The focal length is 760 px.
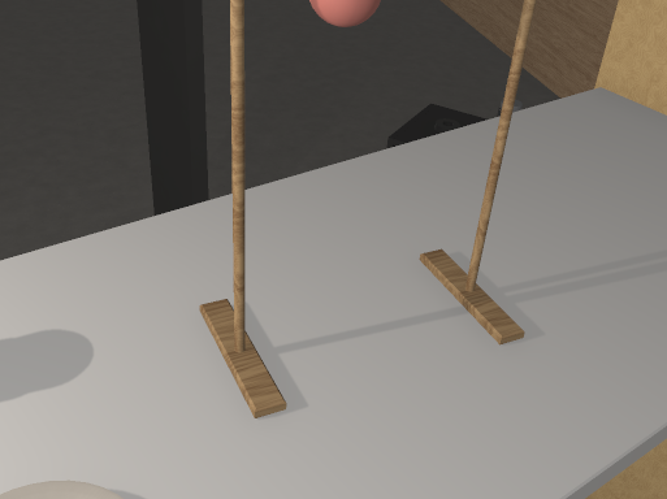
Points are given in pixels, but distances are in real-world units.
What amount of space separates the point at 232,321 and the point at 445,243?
30.0 centimetres

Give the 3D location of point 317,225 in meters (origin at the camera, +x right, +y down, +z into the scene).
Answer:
(-0.019, -0.030, 0.935)

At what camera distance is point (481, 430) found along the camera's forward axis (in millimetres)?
672

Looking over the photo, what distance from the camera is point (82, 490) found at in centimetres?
57.7

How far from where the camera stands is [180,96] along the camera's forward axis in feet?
6.832

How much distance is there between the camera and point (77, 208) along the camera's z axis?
2.671 meters

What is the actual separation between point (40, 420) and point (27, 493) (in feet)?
0.291

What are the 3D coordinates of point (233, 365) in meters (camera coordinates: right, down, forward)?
(-0.093, 0.108, 0.704)

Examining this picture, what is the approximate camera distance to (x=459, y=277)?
0.843 m

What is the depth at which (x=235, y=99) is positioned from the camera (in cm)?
57.3

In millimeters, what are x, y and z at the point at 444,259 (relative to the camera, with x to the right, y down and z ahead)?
(128, 11, 870)

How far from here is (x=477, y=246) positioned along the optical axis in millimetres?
788

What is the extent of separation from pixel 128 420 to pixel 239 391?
101 mm

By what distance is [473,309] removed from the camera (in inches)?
31.45

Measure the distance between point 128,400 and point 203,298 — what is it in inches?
6.25

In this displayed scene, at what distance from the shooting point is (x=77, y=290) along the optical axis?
0.799 metres
